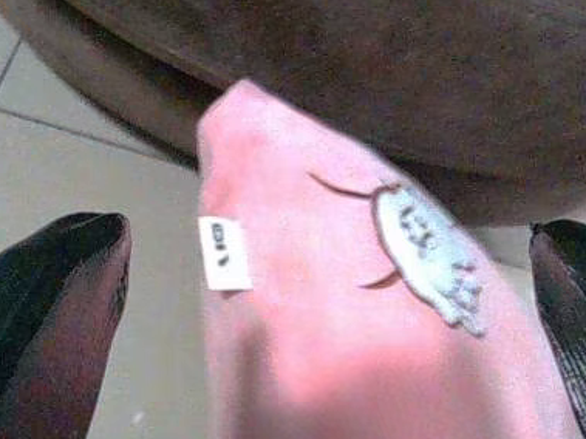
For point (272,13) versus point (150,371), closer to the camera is point (272,13).
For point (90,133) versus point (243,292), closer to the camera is point (243,292).
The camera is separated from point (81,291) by 8.2 centimetres.
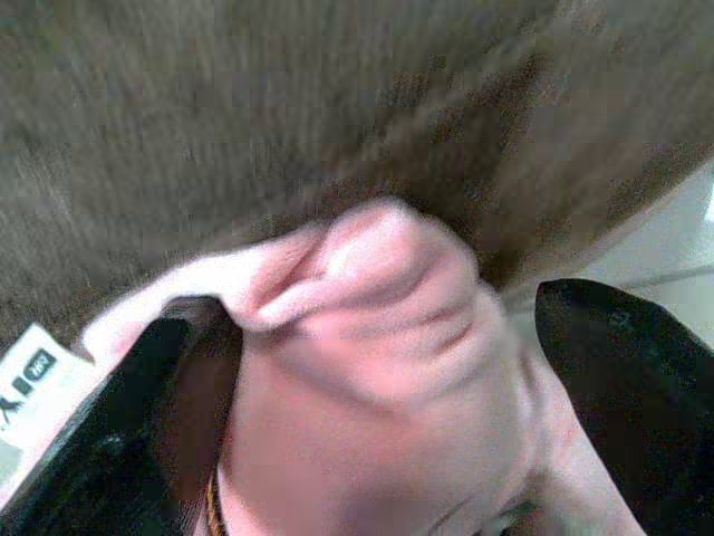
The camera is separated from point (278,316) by 9.0 centimetres.
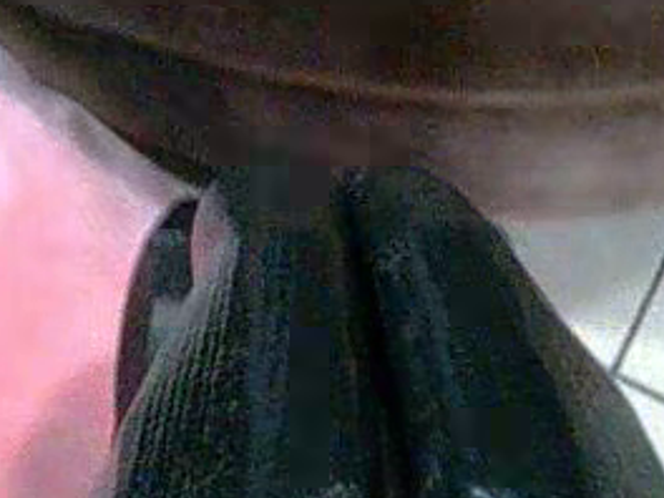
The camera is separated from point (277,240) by 7.3 centimetres.
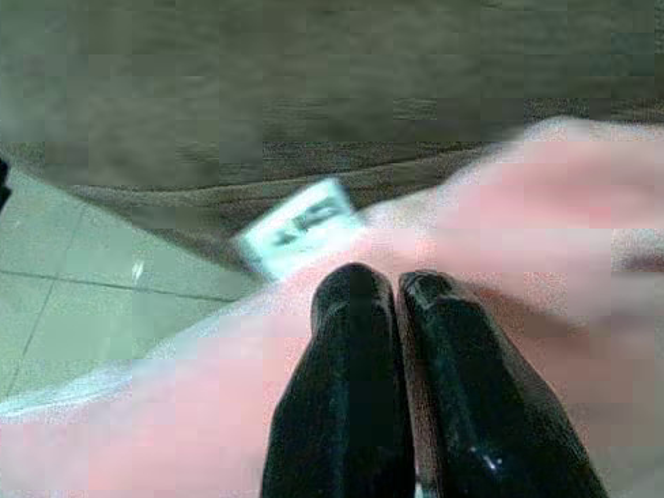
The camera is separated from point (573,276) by 10.7 centimetres.
